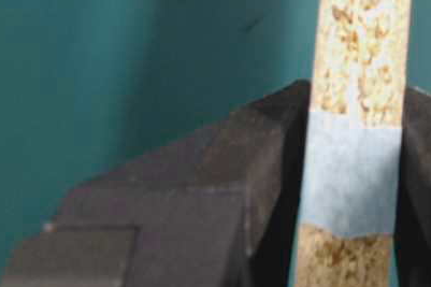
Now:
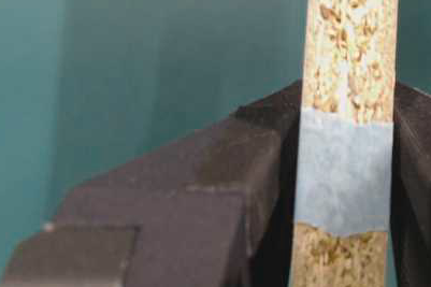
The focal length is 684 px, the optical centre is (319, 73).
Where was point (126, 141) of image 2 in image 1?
out of view
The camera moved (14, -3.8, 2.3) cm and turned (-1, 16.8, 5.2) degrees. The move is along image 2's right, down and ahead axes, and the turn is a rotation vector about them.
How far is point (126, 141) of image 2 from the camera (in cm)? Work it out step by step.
Match in image 1: out of view, so can't triangulate
Estimated depth ≈ 14.2 cm
